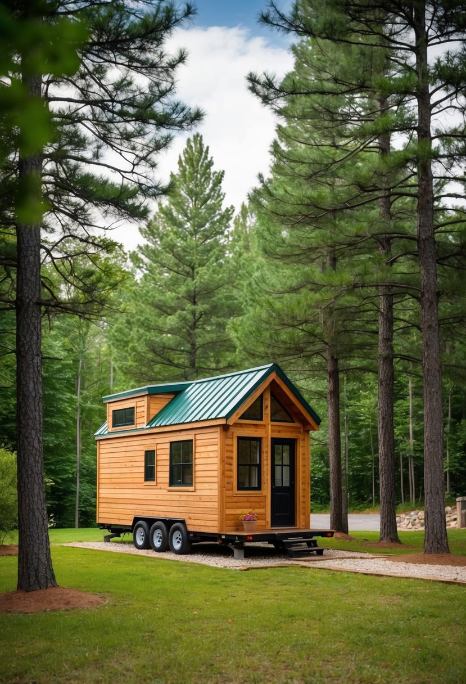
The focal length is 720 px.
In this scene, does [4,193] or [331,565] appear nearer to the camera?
[4,193]

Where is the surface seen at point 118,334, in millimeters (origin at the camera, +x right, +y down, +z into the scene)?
(-4411, -270, 27516)

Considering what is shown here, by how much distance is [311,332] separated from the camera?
18.5 meters

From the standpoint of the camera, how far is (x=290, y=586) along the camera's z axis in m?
10.1

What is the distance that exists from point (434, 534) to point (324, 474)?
2547 cm

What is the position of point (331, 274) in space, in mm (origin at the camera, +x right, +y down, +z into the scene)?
(1963, -1344, 14195)

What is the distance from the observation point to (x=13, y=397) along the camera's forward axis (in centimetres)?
2916

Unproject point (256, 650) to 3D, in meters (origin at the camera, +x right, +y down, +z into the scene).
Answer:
(0.21, 2.81, 6.51)

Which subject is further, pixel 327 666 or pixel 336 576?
pixel 336 576

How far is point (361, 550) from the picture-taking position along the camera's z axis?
1583cm

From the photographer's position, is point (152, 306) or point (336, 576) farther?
point (152, 306)

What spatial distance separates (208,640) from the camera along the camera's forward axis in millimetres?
6789

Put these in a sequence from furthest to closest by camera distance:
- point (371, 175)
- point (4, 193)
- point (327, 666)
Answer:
point (371, 175), point (4, 193), point (327, 666)

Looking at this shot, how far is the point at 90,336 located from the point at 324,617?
3677cm

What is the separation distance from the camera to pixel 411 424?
108 ft

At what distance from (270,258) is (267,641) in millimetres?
13298

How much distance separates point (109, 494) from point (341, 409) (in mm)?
19900

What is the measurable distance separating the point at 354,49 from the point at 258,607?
11.9 meters

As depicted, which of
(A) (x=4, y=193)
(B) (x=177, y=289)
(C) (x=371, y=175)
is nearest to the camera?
(A) (x=4, y=193)

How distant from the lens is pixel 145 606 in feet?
28.1

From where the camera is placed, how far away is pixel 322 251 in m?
16.3

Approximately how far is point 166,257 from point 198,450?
14.0 metres

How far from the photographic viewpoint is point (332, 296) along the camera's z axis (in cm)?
1448
